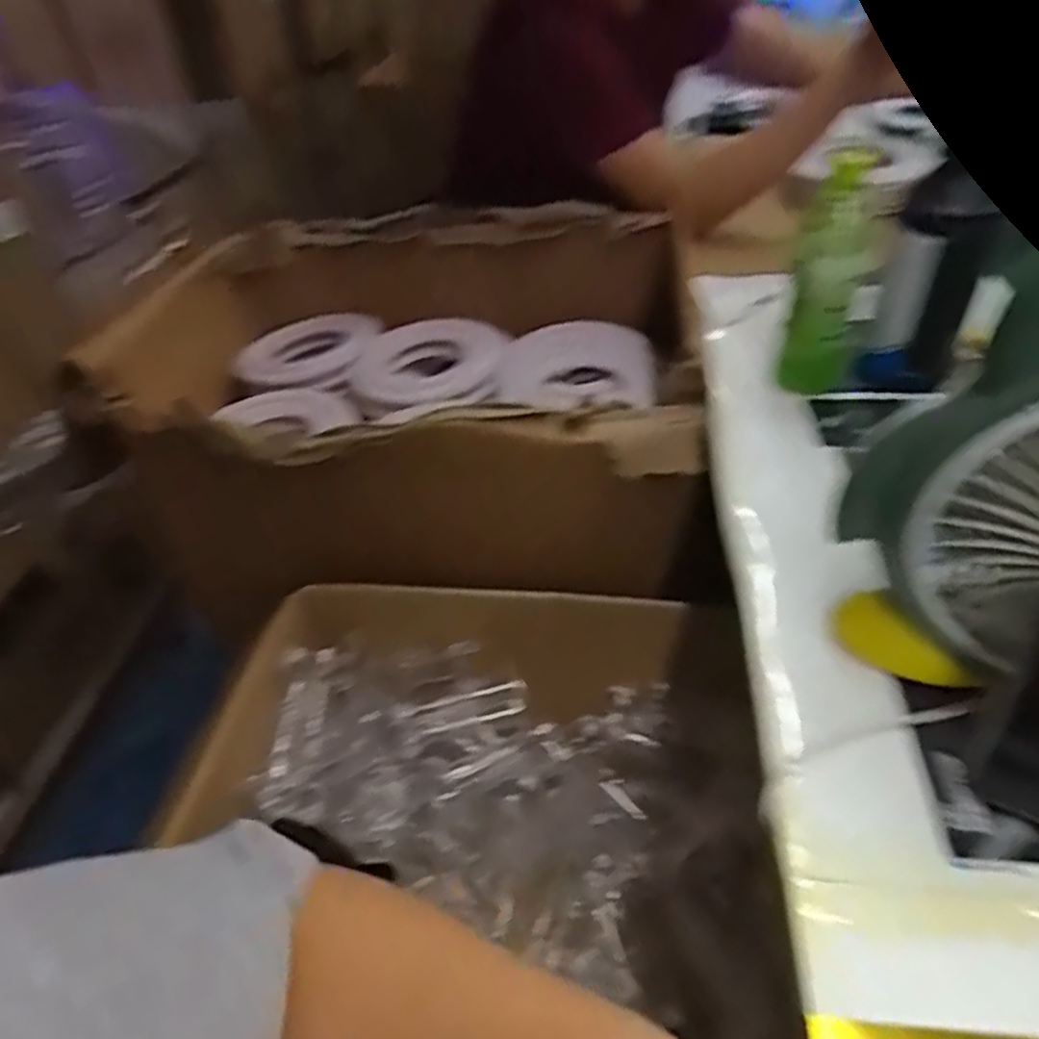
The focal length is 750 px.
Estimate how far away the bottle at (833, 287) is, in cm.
65.5
